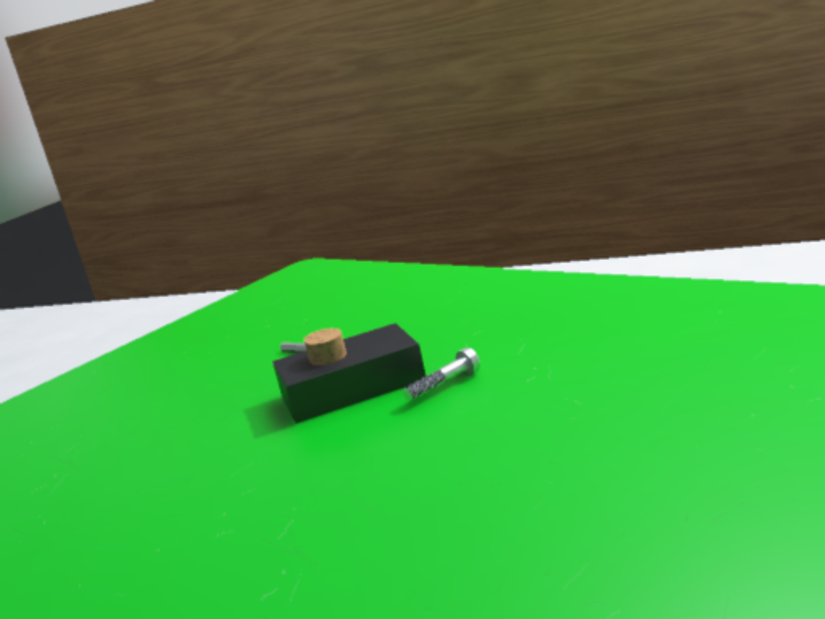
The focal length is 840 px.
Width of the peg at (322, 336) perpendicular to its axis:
21 mm
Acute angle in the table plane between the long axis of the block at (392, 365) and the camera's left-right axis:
19 degrees
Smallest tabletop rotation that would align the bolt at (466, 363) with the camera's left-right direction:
39 degrees
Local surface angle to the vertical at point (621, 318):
90 degrees
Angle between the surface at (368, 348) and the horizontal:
1 degree
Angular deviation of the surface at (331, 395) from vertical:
0 degrees
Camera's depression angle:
19 degrees
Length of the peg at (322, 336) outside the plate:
13 mm
